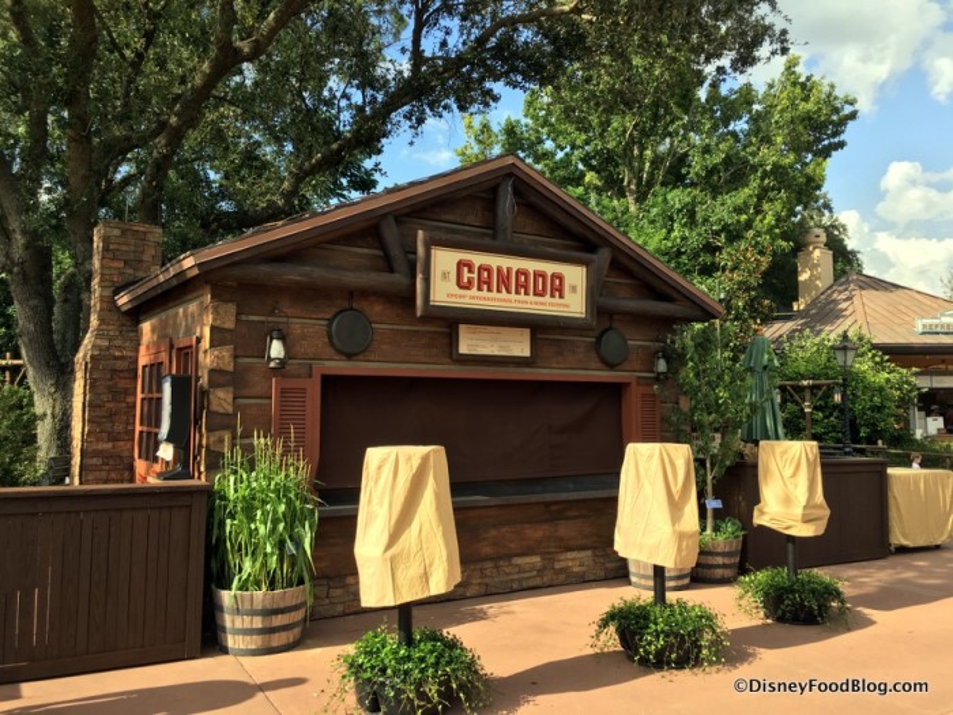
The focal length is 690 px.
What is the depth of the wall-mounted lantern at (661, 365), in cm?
819.5
